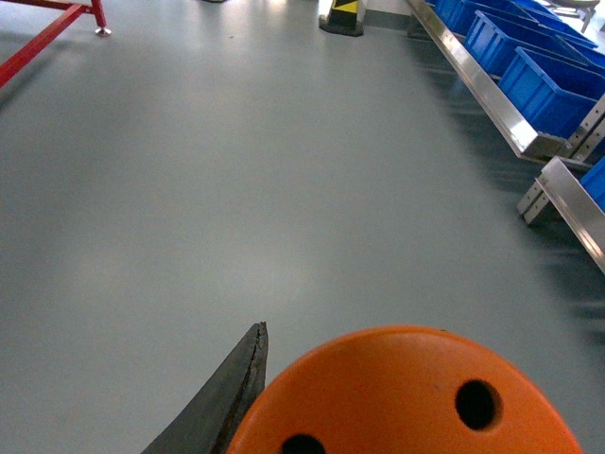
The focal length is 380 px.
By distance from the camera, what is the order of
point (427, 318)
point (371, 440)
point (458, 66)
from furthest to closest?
point (458, 66)
point (427, 318)
point (371, 440)

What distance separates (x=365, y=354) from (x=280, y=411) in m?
0.018

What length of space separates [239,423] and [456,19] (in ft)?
7.964

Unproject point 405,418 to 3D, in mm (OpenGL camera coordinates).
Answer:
(16, -31, -64)

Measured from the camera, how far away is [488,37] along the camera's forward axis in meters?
1.751

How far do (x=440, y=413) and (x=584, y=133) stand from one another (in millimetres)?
1630

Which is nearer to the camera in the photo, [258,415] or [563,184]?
[258,415]

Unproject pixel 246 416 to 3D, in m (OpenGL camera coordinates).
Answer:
(-0.011, -0.032, -0.066)

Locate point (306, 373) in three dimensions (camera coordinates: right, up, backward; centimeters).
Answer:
(0.0, -2.5, -6.7)

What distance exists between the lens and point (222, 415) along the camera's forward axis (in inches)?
2.75

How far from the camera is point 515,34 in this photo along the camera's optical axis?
6.332ft

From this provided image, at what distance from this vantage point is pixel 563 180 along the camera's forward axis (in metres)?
1.250

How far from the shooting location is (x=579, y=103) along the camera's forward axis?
1.371m

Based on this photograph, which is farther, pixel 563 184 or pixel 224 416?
pixel 563 184

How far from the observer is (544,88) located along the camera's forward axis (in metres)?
1.396

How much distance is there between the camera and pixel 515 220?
5.316 ft

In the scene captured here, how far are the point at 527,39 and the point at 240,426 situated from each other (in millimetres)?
2454

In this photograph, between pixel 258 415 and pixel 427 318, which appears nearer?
pixel 258 415

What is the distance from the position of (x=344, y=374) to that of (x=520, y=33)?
7.901ft

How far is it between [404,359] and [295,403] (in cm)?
2.0

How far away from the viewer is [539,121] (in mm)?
1435

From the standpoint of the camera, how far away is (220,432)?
0.220 feet

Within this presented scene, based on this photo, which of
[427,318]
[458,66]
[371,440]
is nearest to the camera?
[371,440]
